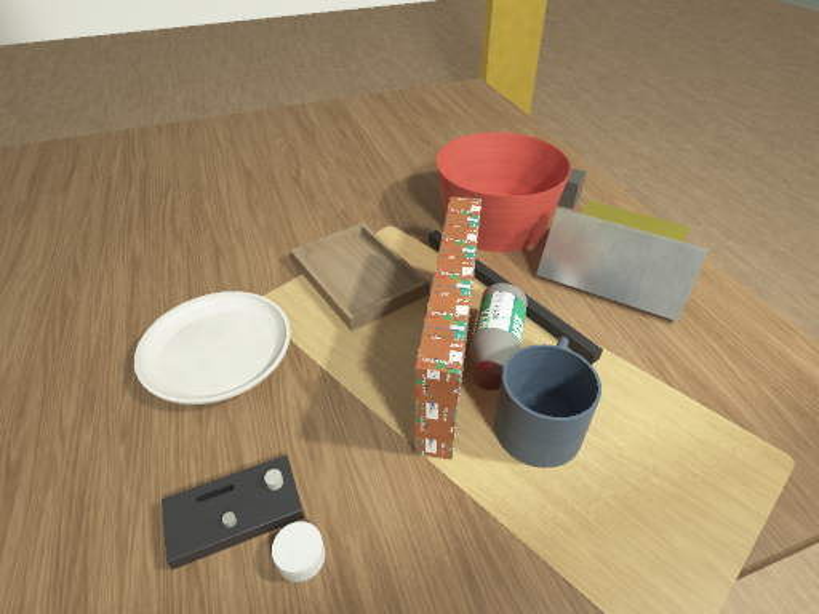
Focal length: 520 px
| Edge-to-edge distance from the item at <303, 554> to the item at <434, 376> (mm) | 112 |
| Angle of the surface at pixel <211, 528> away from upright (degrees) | 90 |
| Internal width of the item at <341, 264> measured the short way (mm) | 100 |
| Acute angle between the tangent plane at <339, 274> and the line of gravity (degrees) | 90 |
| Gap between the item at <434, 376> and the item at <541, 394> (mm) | 37 |
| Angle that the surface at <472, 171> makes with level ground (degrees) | 80 |
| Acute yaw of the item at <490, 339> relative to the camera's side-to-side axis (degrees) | 75 |
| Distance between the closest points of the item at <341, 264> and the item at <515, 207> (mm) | 97 |
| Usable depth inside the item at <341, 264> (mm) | 16 |
